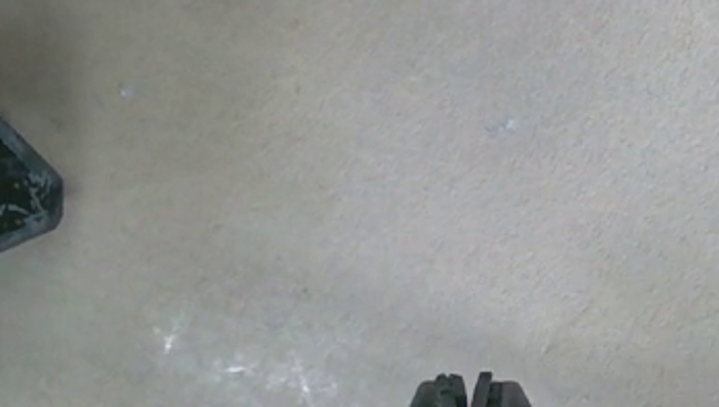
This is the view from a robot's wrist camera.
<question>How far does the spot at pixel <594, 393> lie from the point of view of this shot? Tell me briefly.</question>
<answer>Roughly 19.9 cm.</answer>
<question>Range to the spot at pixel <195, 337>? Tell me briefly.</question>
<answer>Maybe 22.5 cm.</answer>
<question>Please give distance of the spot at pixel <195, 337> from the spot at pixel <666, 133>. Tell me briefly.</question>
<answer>It's about 12.2 cm.</answer>
